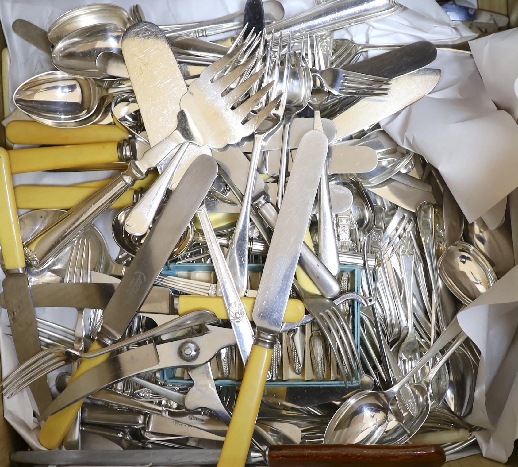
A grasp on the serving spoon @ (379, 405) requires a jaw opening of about 4.2 cm.
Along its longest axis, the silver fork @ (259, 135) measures 19.5 cm.
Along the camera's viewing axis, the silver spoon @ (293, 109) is 47.0 cm out.
